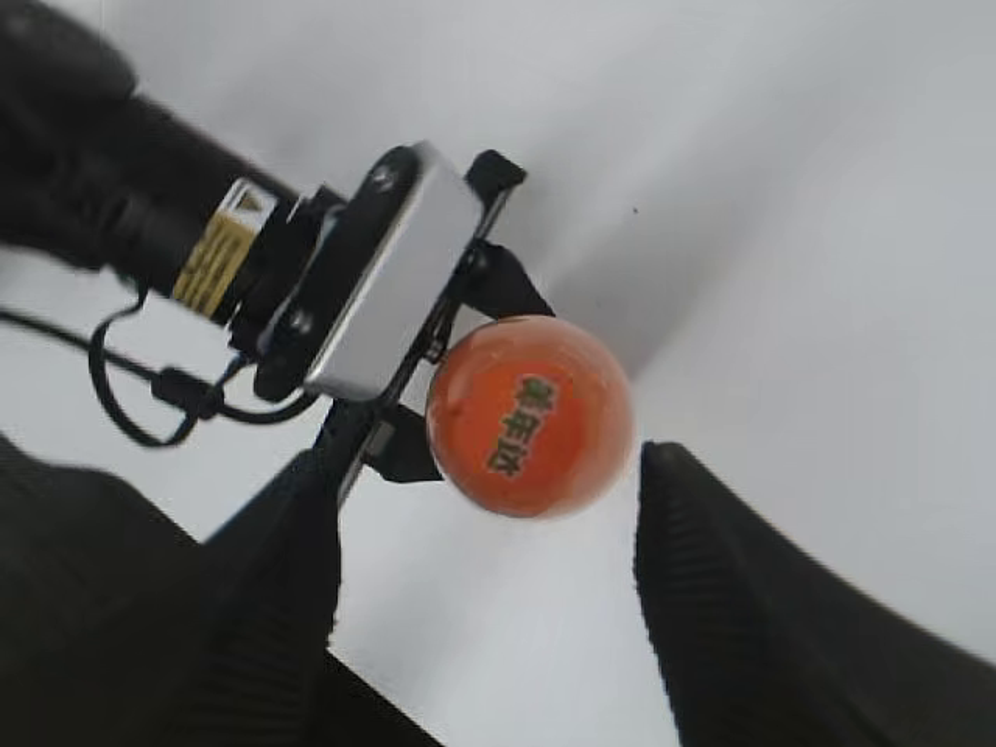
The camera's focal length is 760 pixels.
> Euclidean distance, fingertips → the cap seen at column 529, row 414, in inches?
1.8in
